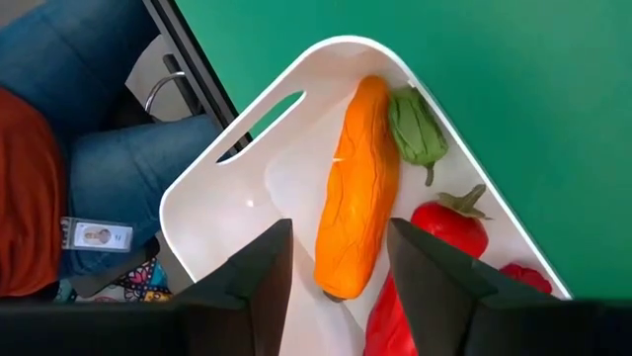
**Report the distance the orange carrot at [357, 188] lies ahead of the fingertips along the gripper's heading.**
60 mm

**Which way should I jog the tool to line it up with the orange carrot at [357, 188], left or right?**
right

